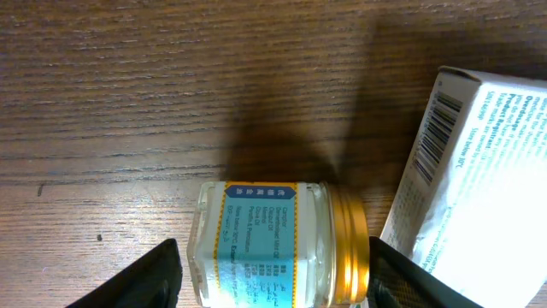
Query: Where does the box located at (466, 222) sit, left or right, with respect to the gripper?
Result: right
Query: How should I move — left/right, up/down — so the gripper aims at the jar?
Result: right by 0.2 cm, up by 1.5 cm
